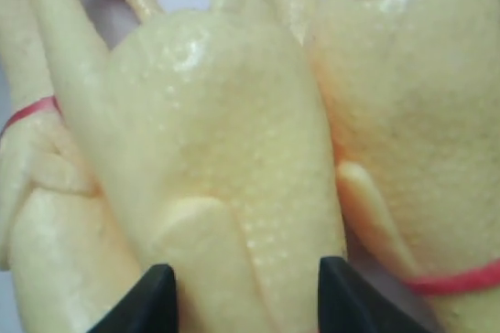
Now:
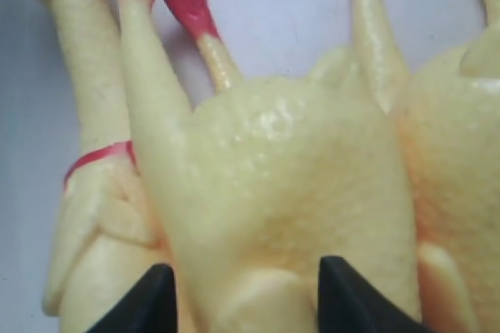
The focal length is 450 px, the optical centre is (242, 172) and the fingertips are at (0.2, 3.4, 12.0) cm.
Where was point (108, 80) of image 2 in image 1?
[28, 35]
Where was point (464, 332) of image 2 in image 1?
[385, 236]
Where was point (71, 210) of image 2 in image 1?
[5, 167]
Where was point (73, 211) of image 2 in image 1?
[6, 168]
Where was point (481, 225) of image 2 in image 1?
[387, 136]
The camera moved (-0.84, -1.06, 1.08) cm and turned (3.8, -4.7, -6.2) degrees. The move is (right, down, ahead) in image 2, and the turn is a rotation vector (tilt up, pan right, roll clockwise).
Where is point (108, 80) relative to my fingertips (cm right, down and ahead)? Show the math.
Match in image 1: (28, 35)
Lens distortion: too large to triangulate
Depth by eye ≈ 18.5 cm
Right of the camera = (x - centre x) × depth / focal length = (108 - 242) × 18.5 / 450 = -5.5 cm
Down from the camera = (y - centre y) × depth / focal length = (80 - 172) × 18.5 / 450 = -3.8 cm
Offset = (right, down, depth) - fingertips = (-5.5, -3.8, 18.5) - (0.2, 3.4, 12.0) = (-5.7, -7.2, 6.5) cm
Would closing now pinch that exact spot? no
